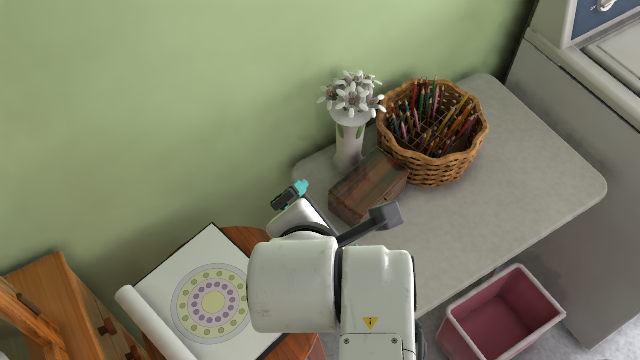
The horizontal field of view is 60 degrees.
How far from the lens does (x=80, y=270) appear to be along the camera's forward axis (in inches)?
49.63

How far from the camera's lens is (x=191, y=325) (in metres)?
1.096

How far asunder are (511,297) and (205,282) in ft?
3.907

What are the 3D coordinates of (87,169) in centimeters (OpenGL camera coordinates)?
(-44.0, 2.0, -104.3)

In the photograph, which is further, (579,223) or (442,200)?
(579,223)

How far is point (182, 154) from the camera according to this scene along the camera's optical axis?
116.0cm

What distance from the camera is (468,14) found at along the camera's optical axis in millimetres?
1360

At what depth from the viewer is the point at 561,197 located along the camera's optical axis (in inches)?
52.47

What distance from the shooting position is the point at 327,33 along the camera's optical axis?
3.709 ft

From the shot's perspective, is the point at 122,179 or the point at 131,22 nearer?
the point at 131,22

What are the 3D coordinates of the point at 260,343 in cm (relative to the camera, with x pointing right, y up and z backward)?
(-11.6, -31.9, -107.5)

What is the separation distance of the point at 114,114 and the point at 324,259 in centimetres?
68.7

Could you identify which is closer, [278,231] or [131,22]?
[278,231]

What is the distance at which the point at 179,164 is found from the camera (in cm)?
117.8

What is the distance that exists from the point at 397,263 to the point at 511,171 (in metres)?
1.036

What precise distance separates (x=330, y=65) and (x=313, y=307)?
2.832 feet

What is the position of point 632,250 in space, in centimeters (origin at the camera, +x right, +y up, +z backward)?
(82.2, -18.6, -144.9)

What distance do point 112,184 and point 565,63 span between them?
3.595 ft

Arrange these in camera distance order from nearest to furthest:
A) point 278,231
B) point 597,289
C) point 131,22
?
1. point 278,231
2. point 131,22
3. point 597,289

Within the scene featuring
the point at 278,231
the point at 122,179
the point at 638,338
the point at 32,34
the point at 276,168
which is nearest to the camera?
the point at 278,231

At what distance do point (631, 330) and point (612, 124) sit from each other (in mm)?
951

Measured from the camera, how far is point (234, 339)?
108.0 centimetres

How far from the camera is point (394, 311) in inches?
15.84
